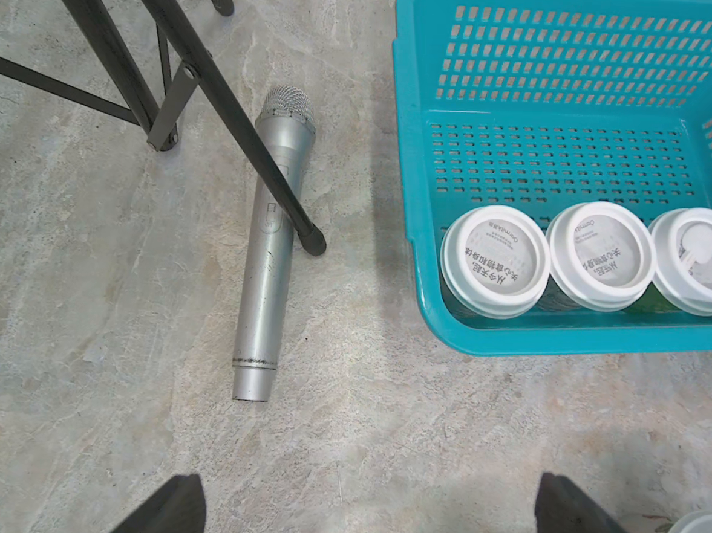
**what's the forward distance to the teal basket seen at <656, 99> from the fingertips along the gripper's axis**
0.349 m more.

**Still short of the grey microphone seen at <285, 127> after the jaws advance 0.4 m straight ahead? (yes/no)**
no

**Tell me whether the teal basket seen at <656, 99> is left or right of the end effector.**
That's right.

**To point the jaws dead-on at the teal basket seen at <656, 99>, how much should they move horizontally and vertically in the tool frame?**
Move the gripper 0.272 m right and 0.038 m up.

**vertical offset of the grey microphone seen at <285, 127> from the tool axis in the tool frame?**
It's 0.029 m up in the gripper's frame.

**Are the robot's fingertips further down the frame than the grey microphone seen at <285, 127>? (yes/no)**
Yes.

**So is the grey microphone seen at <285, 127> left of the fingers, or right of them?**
The grey microphone seen at <285, 127>? left.

